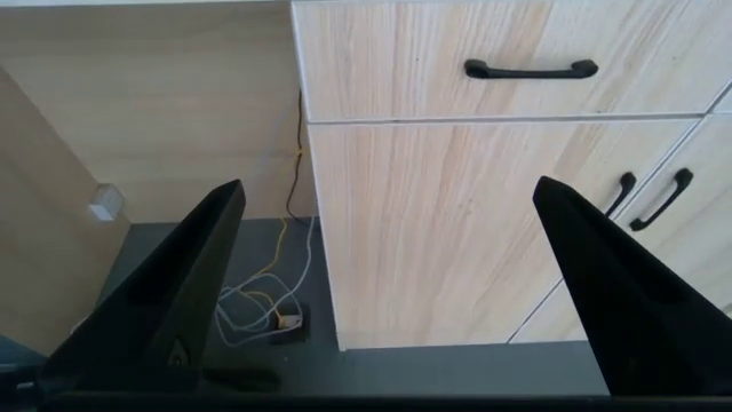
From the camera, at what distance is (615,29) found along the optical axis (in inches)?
13.73

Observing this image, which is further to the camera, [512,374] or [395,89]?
[512,374]

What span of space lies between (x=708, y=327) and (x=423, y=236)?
1.752 feet

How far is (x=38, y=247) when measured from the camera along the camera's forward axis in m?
0.983

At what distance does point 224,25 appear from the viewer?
824 millimetres

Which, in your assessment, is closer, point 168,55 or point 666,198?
point 666,198

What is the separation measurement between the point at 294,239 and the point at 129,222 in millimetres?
607

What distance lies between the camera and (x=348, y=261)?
656mm

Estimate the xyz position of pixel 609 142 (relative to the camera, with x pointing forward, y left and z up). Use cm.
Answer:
(47.1, -30.1, 7.4)

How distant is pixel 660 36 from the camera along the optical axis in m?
0.361

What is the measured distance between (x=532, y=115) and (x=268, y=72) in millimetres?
689

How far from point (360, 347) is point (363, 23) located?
923 mm

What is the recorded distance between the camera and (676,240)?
718mm

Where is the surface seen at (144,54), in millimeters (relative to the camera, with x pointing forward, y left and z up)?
(865, 514, 340)

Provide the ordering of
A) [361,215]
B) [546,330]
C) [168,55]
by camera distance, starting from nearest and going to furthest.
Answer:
[361,215]
[168,55]
[546,330]

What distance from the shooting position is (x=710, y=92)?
0.426m

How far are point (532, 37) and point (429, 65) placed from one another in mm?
96

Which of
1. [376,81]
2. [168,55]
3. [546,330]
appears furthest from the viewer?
[546,330]

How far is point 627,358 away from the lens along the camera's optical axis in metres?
0.084

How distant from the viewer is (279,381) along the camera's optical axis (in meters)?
1.080

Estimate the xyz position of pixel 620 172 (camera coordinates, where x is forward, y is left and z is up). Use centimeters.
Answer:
(52.3, -34.9, 4.1)

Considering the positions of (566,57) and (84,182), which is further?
(84,182)

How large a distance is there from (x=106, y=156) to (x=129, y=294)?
1.260 meters
